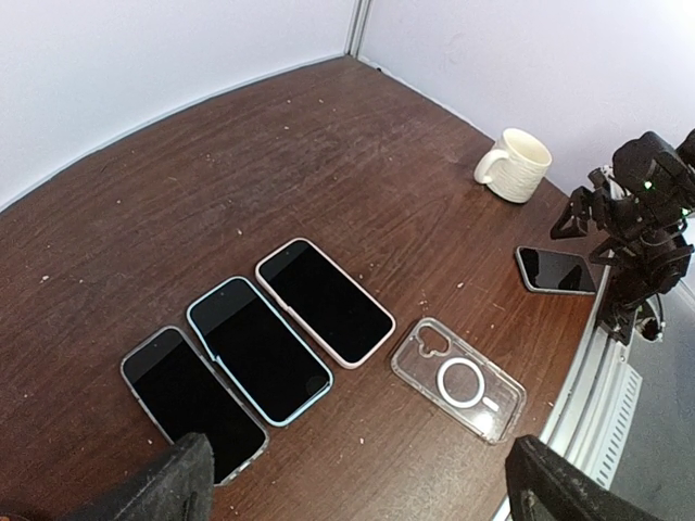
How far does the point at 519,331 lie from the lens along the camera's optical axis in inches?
16.44

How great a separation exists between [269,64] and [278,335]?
0.574m

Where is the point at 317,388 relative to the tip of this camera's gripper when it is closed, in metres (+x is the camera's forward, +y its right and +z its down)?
(0.232, -0.038, 0.054)

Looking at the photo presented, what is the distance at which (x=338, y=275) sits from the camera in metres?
0.397

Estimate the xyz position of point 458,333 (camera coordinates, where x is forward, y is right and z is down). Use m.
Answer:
(0.399, 0.115, 0.070)

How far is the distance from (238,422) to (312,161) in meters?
0.368

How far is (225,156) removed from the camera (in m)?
0.484

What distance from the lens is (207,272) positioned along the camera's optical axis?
0.378m

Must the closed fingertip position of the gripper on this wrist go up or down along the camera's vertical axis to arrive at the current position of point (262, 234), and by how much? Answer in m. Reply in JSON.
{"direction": "up", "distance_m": 0.096}

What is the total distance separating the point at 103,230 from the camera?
37.6cm

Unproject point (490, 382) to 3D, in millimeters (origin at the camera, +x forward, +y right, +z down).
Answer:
(372, 146, 122)

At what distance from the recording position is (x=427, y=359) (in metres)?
0.373

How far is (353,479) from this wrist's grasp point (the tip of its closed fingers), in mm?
239

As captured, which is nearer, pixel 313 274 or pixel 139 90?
pixel 313 274

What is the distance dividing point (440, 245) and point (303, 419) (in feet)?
0.909

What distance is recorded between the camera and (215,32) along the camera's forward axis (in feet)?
1.640

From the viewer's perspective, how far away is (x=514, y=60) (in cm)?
59.3

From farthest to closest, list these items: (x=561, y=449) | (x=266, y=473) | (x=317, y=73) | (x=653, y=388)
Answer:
1. (x=317, y=73)
2. (x=653, y=388)
3. (x=561, y=449)
4. (x=266, y=473)

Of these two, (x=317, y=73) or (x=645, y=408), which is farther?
(x=317, y=73)

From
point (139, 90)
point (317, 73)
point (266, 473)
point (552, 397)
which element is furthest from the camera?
point (317, 73)

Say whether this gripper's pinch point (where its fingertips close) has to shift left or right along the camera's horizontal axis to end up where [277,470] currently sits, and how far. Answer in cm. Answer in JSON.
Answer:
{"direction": "left", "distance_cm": 7.1}

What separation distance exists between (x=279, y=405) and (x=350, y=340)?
9.6 centimetres

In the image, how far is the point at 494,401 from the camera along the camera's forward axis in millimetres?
360

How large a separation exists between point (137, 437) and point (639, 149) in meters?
0.569

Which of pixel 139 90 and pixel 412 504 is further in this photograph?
pixel 139 90

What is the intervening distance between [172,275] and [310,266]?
154 mm

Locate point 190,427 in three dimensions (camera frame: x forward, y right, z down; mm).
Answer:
(279, -146, 136)
